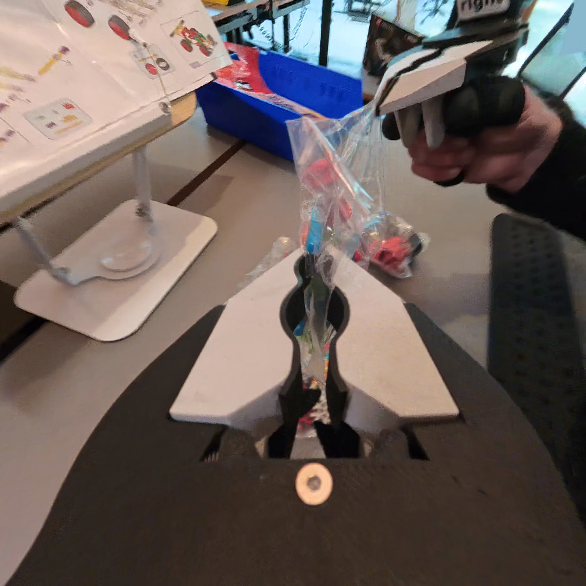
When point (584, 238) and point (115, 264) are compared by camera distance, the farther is point (115, 264).
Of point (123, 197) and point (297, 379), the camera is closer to point (297, 379).
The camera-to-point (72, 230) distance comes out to 465 millimetres.
